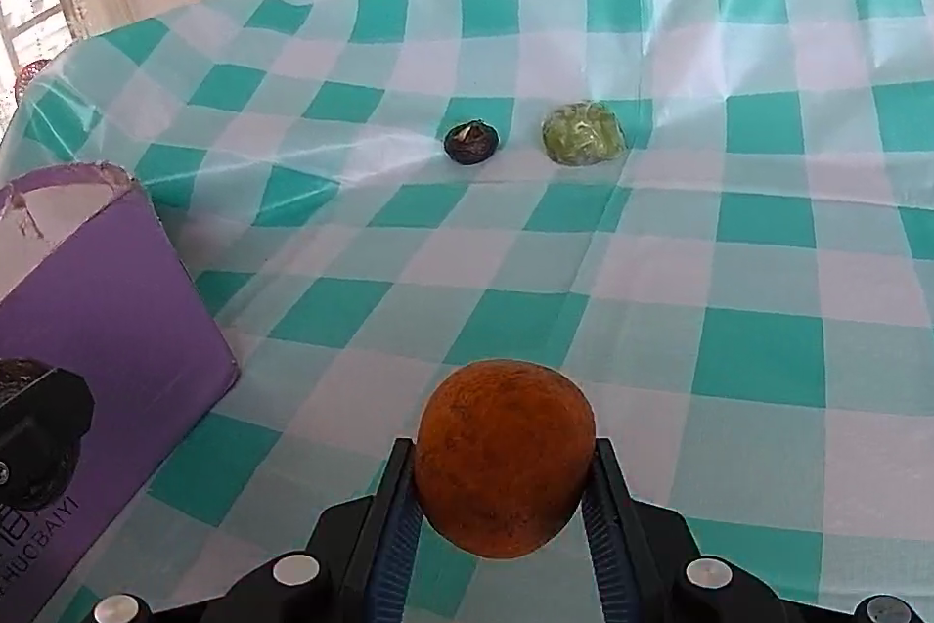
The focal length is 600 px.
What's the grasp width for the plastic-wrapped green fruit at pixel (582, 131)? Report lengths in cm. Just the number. 5.6
